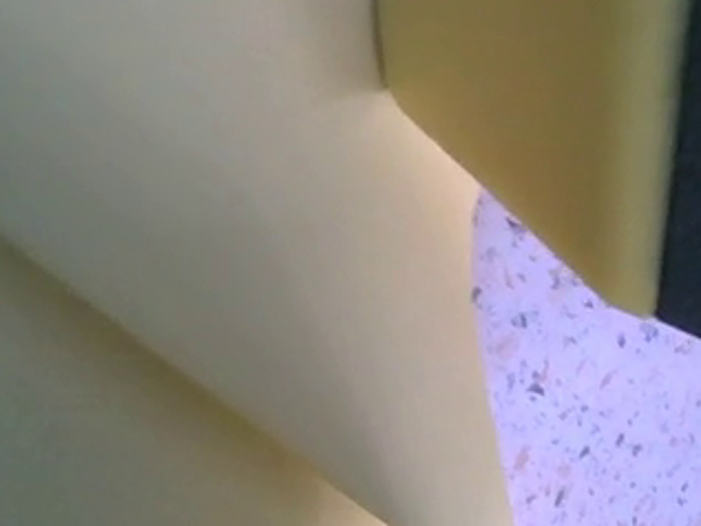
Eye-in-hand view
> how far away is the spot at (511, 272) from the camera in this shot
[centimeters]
about 12 cm
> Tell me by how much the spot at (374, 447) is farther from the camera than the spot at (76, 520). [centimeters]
about 2 cm
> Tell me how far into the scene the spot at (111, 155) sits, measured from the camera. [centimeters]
about 8 cm
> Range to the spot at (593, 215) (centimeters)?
about 7 cm
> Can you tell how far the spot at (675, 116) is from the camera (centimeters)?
about 6 cm
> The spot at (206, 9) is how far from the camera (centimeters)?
about 8 cm
